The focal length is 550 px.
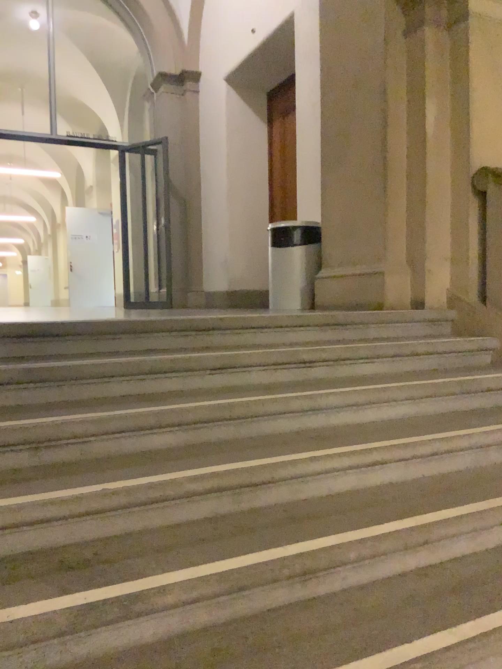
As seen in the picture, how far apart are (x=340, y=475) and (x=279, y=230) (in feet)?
9.51

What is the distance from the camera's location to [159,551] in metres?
1.55

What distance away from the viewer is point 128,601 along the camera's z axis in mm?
1361

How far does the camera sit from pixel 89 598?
131 cm

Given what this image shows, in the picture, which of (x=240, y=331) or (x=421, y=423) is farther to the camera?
(x=240, y=331)

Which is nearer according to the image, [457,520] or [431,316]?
[457,520]

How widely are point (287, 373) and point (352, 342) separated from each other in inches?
22.2

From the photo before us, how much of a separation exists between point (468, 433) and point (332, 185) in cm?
224

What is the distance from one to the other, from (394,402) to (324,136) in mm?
2296

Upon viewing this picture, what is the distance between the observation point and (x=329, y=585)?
1.63 m

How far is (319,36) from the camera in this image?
402cm

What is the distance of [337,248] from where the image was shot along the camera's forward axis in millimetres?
3992

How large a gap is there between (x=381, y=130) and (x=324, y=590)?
2820 mm

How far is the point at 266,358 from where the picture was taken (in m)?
2.69

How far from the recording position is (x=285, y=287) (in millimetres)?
4543

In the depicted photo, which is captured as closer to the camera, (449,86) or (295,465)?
(295,465)

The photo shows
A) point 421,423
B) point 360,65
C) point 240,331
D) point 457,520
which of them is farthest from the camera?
point 360,65

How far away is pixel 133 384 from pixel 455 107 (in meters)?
2.56

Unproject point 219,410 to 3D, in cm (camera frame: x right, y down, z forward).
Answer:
(-12, 33, 221)

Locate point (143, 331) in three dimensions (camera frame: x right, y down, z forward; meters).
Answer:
(-0.51, 0.02, 2.64)

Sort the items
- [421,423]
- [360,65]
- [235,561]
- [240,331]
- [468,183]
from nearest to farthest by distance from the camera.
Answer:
[235,561]
[421,423]
[240,331]
[468,183]
[360,65]

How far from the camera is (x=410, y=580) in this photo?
1.69m

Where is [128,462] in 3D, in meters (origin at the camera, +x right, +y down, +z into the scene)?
(-0.41, 0.45, 1.86)
